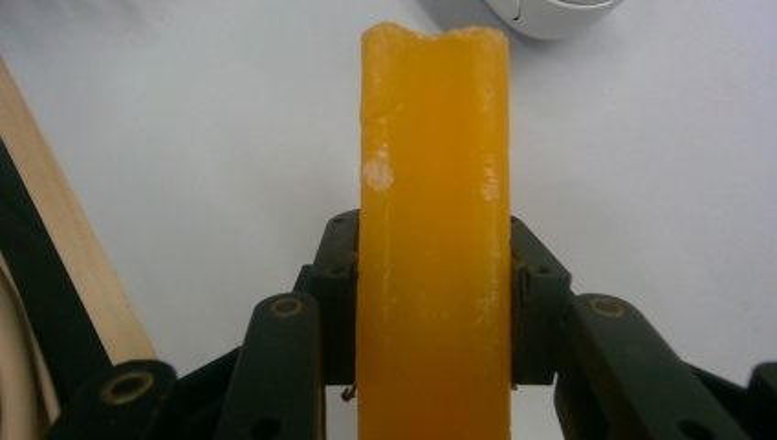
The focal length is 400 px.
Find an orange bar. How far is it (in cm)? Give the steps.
Location: (433, 314)
Endpoints: (360, 231), (508, 231)
Size in pixels = 508 - 360 = 148 px
Physical size ≈ 2.9 cm
Depth = focal length * physical size / size in pixels = 400 * 2.9 / 148 = 7.8 cm
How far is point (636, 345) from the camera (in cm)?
6.1
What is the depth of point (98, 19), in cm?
25.1
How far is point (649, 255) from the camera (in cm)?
21.3
